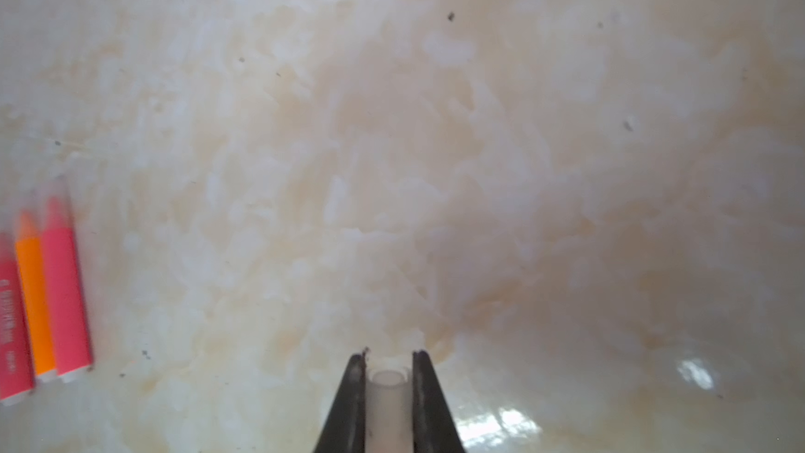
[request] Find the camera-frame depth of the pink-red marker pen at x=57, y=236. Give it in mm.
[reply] 221 mm.
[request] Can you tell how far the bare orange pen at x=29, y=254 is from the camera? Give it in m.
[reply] 0.227 m.
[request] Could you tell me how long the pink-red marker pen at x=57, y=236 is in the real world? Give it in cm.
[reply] 14.1 cm.
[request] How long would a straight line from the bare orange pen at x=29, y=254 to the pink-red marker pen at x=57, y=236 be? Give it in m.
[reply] 0.031 m.
